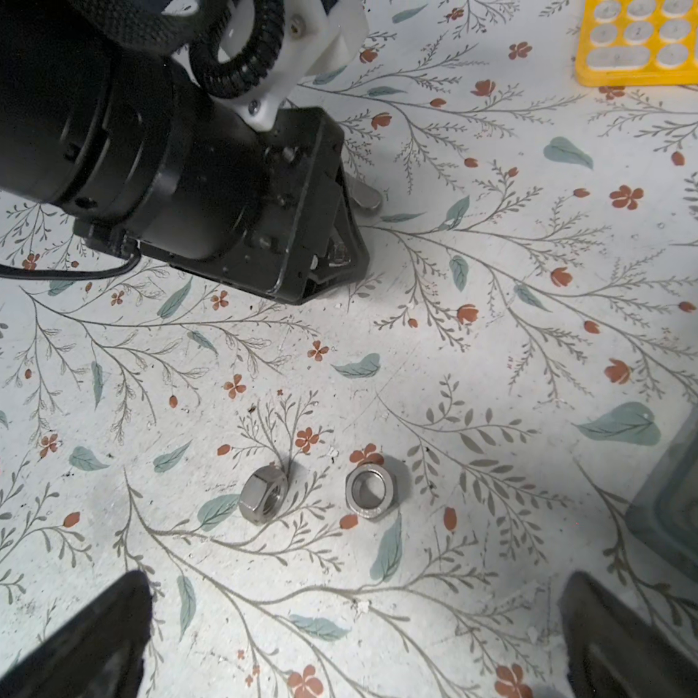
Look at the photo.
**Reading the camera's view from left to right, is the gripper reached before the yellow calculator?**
Yes

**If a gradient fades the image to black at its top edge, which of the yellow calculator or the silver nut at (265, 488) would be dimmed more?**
The yellow calculator

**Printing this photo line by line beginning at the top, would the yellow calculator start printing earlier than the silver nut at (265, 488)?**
Yes

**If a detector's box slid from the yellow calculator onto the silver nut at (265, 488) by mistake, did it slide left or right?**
Left

